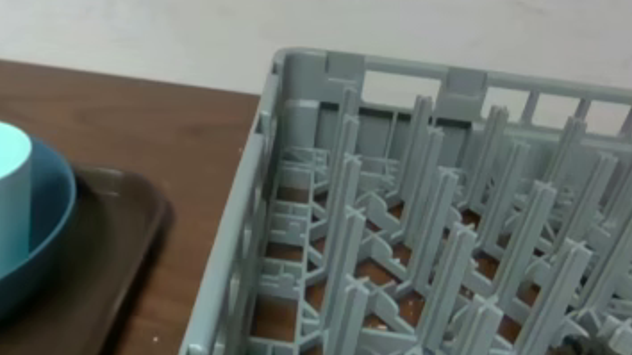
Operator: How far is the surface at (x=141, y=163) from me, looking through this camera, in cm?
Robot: Depth: 47 cm.
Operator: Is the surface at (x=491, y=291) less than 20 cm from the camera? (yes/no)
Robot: no
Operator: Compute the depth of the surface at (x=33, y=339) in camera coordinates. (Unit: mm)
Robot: Approximately 293 mm.
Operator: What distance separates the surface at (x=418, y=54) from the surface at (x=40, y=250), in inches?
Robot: Roughly 17 in.
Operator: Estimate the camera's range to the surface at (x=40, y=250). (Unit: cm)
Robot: I'd say 28 cm.
